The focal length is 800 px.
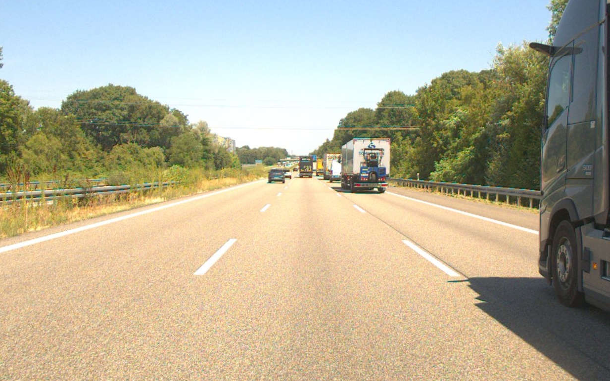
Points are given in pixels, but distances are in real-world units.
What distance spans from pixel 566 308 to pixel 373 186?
45062 millimetres

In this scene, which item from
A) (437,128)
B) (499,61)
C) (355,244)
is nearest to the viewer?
(355,244)

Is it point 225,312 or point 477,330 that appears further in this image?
point 225,312

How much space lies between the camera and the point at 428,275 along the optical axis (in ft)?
38.8

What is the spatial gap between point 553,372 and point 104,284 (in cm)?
656

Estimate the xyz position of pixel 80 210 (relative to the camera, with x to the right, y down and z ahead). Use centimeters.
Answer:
(-771, 65, 2766)

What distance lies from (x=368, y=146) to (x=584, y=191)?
45283mm

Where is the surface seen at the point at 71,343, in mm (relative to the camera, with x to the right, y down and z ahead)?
(-2063, 1291, 7161)

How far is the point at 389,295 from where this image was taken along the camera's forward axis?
9880 mm

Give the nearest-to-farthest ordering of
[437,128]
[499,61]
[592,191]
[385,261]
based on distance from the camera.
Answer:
1. [592,191]
2. [385,261]
3. [499,61]
4. [437,128]

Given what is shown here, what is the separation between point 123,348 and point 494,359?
3.12 m

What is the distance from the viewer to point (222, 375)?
6.08 meters

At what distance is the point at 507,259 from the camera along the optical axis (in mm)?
14016

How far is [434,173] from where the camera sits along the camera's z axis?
70650 millimetres

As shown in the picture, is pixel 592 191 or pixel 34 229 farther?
pixel 34 229

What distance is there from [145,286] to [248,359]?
437cm

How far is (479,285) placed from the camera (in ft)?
35.0

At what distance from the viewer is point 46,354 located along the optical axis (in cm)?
670

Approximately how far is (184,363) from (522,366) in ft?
8.85

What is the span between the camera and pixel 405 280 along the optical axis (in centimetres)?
1113

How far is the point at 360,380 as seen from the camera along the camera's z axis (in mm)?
6006

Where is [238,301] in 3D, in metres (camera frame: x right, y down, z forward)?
(-0.77, 1.24, 9.41)
